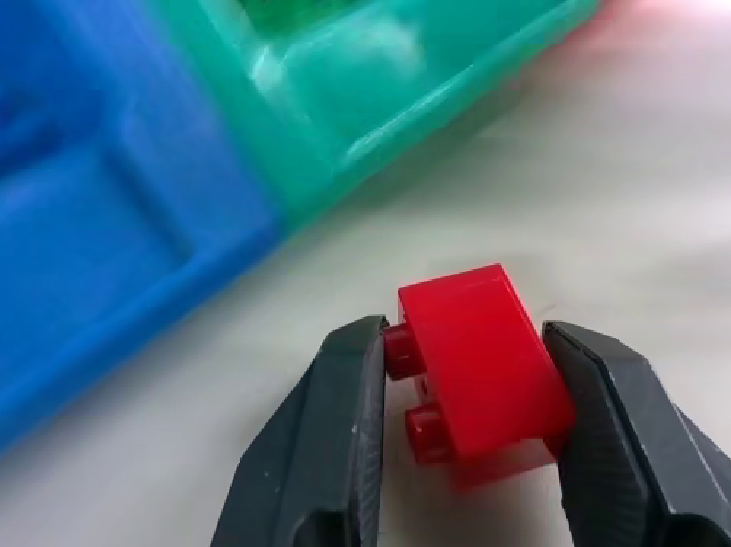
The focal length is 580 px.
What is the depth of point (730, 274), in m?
0.14
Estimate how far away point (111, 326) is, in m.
0.08
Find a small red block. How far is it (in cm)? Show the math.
Location: (484, 374)
Edge pixels: (448, 276), (507, 476)
Size in the image = √((507 − 448)² + (476 − 276)²) = 209 px
Actual size ≈ 3.3 cm
Depth = focal length × actual size / size in the image = 580 × 3.3 / 209 = 9.2 cm
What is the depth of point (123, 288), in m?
0.08
